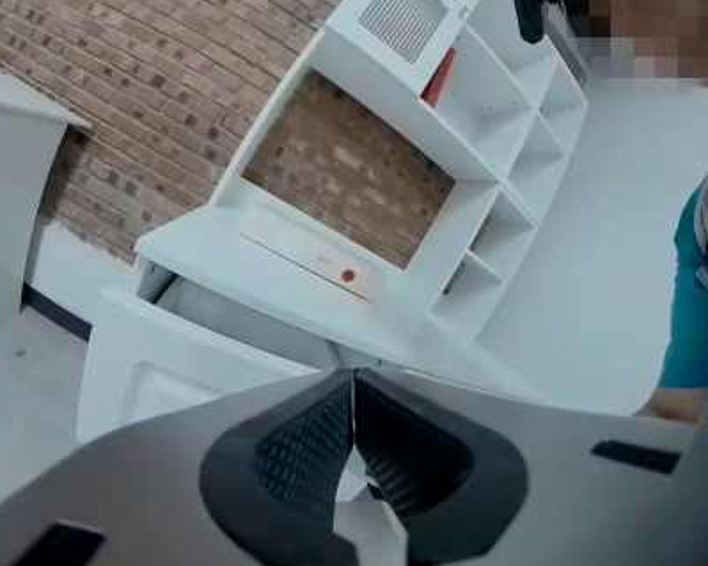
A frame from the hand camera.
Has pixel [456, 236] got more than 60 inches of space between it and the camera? No
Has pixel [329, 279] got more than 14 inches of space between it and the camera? Yes
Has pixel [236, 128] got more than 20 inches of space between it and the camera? Yes
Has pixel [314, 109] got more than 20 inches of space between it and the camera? Yes
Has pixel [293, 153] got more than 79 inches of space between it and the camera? No
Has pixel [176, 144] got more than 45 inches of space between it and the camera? No
